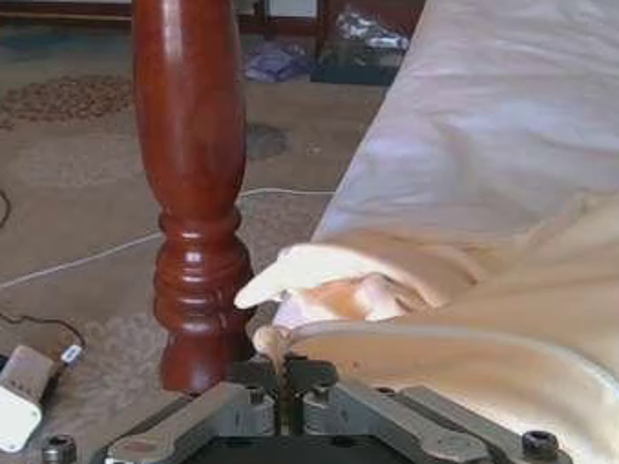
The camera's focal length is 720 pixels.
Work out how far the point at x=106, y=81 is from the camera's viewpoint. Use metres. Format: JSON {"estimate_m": 2.891}
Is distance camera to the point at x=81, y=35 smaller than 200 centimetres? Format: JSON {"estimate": false}
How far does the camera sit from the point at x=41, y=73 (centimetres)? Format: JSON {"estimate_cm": 299.2}
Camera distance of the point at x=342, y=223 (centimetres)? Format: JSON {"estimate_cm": 51.5}
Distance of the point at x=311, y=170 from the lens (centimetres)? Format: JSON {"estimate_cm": 212.8}
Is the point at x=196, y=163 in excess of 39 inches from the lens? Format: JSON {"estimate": false}
